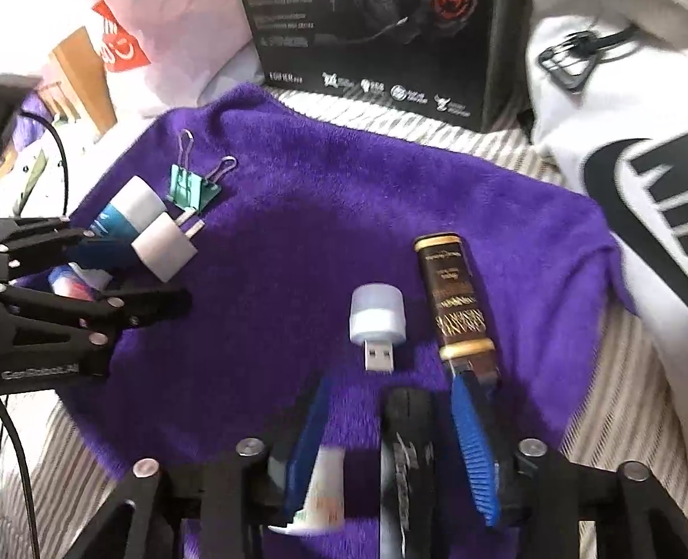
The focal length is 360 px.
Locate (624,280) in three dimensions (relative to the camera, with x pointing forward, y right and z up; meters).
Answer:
(0.127, 0.129, 0.000)

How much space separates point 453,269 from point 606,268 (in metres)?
0.071

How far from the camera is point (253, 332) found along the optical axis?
173 millimetres

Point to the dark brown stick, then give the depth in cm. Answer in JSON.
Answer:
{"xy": [453, 301], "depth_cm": 15.1}

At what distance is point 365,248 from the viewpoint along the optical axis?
7.29 inches

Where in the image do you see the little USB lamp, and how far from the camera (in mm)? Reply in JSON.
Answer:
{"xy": [376, 321], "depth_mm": 141}

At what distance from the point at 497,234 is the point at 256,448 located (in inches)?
5.72

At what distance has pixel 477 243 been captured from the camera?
169mm

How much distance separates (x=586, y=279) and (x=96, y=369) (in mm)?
202

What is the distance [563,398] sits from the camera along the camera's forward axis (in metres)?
0.102

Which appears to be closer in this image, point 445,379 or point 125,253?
point 445,379

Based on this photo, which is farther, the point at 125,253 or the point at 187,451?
the point at 125,253

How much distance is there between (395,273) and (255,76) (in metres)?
0.263

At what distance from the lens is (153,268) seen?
183 millimetres

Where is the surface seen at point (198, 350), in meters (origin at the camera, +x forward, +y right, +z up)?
(0.174, -0.078, -0.037)

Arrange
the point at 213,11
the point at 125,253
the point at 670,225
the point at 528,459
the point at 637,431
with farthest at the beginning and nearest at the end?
the point at 213,11
the point at 125,253
the point at 637,431
the point at 670,225
the point at 528,459

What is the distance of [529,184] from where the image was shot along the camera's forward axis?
0.487ft

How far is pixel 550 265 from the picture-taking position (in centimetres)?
14.0

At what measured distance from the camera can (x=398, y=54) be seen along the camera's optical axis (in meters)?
0.208
